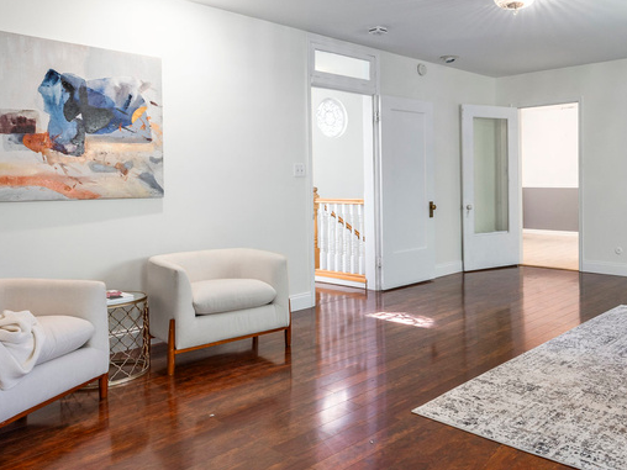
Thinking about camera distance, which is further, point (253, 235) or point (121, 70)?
point (253, 235)

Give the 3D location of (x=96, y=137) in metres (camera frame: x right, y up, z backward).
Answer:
(-1.36, 0.66, -3.98)

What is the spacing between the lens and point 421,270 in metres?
6.14

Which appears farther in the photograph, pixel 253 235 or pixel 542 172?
pixel 542 172

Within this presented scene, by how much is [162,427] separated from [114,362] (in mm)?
1189

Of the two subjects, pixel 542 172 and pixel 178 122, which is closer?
pixel 178 122

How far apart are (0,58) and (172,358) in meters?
2.03

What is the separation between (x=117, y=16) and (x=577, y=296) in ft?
14.6

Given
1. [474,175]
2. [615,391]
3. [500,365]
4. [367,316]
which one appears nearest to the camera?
[615,391]

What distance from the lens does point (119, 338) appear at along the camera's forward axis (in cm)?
411

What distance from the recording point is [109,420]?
3084 mm

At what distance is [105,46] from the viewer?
4010mm

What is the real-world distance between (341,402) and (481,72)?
5075 mm

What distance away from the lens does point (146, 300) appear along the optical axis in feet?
12.6

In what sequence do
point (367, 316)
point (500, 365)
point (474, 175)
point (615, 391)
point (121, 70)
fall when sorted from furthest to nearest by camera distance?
point (474, 175) > point (367, 316) > point (121, 70) > point (500, 365) > point (615, 391)

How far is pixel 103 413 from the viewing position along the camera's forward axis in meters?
3.17

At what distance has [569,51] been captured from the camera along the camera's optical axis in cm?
529

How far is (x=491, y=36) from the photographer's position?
487 centimetres

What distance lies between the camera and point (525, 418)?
253 centimetres

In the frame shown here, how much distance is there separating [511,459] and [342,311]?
289 cm

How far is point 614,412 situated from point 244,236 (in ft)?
10.3

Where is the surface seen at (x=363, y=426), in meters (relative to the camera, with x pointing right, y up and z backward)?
(0.26, -0.90, -2.67)

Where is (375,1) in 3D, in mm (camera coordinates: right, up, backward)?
(490, 1781, -4049)
